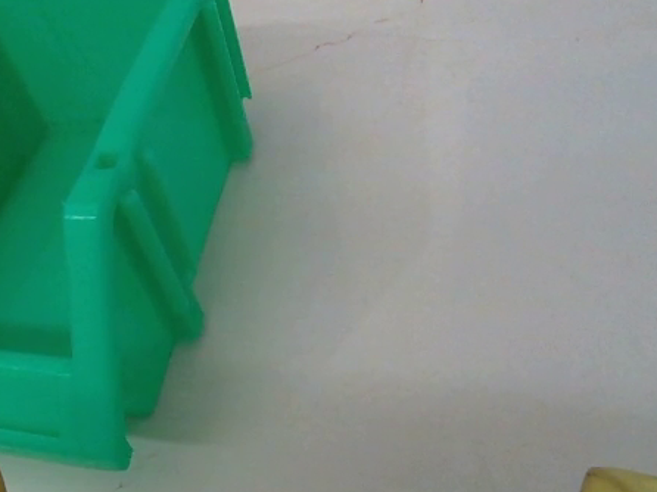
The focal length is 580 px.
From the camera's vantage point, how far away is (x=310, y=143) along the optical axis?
25.4 centimetres

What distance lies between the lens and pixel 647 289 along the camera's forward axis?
0.615 ft

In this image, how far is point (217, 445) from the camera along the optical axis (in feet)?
0.548

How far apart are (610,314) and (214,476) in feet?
0.426

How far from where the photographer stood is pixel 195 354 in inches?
7.44

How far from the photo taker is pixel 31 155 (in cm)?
26.5

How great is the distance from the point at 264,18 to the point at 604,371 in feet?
0.841

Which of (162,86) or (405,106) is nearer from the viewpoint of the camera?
(162,86)

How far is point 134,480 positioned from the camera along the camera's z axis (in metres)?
0.162

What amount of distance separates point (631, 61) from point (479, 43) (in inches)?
2.57

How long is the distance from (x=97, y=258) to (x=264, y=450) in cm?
7.6

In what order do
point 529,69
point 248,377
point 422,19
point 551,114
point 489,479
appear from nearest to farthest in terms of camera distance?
point 489,479, point 248,377, point 551,114, point 529,69, point 422,19

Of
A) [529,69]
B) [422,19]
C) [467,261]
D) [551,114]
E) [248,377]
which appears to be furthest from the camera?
[422,19]

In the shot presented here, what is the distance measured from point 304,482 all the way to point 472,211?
0.377 feet

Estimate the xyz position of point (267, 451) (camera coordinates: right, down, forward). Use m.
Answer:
(-0.018, 0.060, 0.164)

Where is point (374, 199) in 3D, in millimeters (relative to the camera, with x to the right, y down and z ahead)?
(17, -18, 227)

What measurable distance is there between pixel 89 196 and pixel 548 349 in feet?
0.448

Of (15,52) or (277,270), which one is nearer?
(277,270)

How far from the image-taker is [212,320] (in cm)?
19.8

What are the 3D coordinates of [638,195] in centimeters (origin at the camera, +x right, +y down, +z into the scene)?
(10.9, -1.8, 21.4)

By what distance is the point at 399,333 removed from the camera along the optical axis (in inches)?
7.32

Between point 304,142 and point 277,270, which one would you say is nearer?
point 277,270

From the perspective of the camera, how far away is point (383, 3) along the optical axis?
32.4 cm
